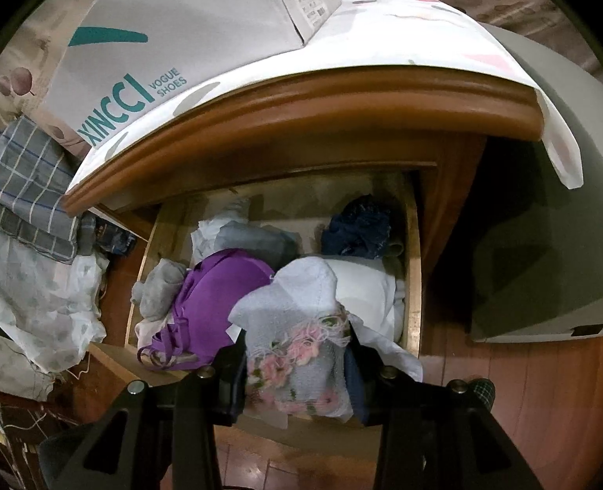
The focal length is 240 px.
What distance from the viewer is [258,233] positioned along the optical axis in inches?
11.21

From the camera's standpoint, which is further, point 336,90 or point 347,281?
point 347,281

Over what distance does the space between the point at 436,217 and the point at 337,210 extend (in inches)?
5.66

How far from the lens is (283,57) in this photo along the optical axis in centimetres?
9.8

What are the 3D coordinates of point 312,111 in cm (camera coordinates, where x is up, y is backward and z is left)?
(5.6, -9.0, -0.5)

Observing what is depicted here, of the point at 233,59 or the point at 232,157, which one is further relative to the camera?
the point at 232,157

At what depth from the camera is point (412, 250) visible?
19.3 cm

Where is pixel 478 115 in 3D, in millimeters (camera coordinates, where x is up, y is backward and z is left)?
(54, -67, -71)

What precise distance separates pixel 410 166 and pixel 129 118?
0.232 m

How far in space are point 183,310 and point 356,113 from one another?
0.262 metres

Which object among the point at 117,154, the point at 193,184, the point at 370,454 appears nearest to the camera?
the point at 370,454

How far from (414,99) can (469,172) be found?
0.094 m

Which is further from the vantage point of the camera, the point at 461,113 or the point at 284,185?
the point at 284,185

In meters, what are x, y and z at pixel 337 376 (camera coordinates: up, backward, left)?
(-0.053, -0.088, -0.015)

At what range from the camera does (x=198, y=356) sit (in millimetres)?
229

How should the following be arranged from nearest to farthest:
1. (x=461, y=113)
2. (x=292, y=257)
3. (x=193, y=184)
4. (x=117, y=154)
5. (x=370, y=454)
1. (x=461, y=113)
2. (x=370, y=454)
3. (x=117, y=154)
4. (x=193, y=184)
5. (x=292, y=257)

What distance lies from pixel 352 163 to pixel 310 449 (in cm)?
18.7

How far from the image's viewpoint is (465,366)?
1.211 feet

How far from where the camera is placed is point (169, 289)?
0.840 feet

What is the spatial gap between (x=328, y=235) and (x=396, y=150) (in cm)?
12.2

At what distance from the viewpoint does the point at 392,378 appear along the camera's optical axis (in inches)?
2.71

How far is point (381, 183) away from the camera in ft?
1.013

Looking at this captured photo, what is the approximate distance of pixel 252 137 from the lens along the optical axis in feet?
0.342
